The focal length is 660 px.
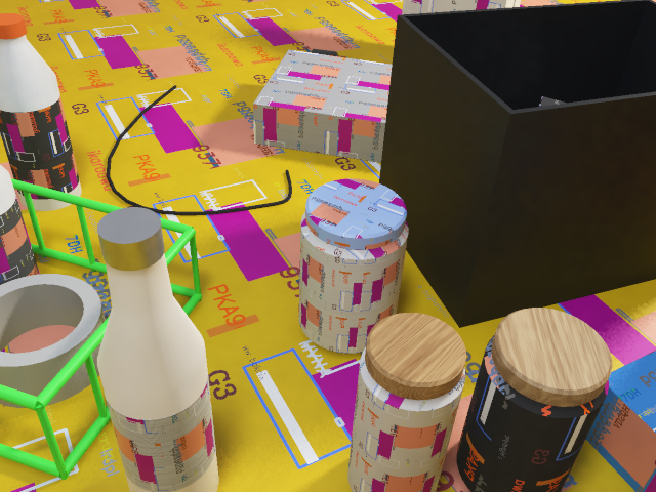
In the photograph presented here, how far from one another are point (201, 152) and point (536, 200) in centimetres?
44.5

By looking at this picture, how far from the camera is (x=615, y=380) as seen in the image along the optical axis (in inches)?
19.07

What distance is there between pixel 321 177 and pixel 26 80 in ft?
1.068

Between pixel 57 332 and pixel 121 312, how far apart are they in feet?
0.885

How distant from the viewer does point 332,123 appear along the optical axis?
810mm

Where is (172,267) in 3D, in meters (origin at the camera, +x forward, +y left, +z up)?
(0.660, 0.152, -0.021)

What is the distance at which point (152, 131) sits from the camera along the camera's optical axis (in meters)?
0.862

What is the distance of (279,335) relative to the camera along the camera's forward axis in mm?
594

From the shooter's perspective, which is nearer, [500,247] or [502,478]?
[502,478]

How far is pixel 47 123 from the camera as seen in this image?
0.667m

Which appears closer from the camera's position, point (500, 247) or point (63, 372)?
point (63, 372)

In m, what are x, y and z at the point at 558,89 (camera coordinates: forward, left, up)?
(0.732, -0.258, 0.175)

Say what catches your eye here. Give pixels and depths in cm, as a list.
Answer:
- bottle (153, 364): 36.3 cm
- jar (405, 404): 38.3 cm

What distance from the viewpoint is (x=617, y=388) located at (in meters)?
0.478

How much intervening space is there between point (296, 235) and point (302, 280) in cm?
15.6

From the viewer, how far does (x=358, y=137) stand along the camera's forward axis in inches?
32.06

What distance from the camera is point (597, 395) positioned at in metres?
0.394
